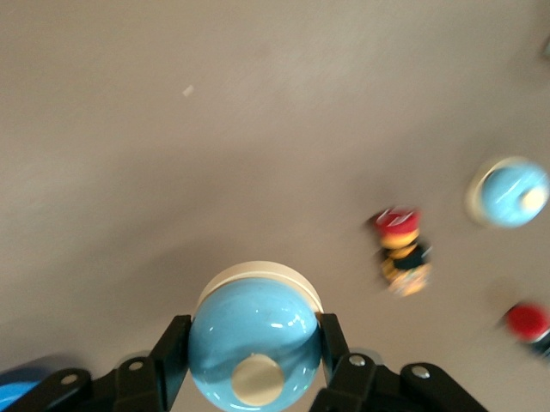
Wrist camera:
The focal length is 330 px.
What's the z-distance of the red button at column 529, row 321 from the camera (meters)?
Roughly 0.34 m
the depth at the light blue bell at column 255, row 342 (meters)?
Roughly 0.13 m
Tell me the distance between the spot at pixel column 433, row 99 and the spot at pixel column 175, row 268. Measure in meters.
Roughly 0.28 m
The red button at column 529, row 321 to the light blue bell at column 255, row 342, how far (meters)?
Roughly 0.36 m
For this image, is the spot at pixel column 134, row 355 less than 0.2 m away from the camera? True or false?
False
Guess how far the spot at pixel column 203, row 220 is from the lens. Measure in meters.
Roughly 0.30 m
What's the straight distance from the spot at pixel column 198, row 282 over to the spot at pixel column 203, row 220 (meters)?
Roughly 0.06 m
